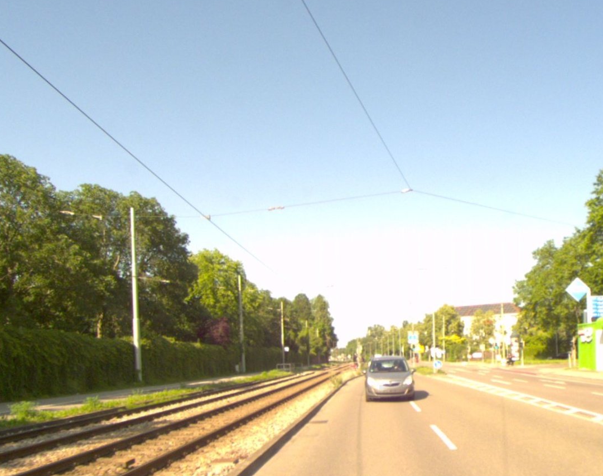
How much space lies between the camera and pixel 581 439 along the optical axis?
8098 millimetres

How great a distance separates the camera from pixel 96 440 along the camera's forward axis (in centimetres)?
1160

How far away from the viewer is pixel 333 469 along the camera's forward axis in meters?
7.06

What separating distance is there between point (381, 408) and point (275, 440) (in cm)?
642

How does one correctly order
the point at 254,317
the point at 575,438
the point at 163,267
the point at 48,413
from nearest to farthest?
1. the point at 575,438
2. the point at 48,413
3. the point at 163,267
4. the point at 254,317

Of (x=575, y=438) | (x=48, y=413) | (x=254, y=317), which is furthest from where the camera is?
(x=254, y=317)

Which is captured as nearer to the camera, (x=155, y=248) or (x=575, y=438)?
(x=575, y=438)

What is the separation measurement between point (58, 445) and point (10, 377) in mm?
10699

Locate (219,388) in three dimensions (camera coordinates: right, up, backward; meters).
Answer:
(-4.52, -8.49, -28.34)

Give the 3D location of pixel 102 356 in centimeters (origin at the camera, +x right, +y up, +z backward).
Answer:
(-992, -614, -2676)

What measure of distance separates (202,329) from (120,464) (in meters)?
42.4

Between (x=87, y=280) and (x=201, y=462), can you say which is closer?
(x=201, y=462)

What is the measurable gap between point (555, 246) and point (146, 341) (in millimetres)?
64636

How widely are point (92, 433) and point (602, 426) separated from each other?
1233cm

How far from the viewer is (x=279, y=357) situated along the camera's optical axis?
75.5 metres

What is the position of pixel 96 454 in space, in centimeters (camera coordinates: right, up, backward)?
(-394, -420, -978)

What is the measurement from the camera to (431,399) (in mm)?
16766

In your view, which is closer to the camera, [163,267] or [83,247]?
[83,247]

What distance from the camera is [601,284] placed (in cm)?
4508

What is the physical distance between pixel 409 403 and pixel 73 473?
11043mm

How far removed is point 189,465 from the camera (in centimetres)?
822

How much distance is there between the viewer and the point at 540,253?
3016 inches

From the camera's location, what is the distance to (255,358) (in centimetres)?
6018
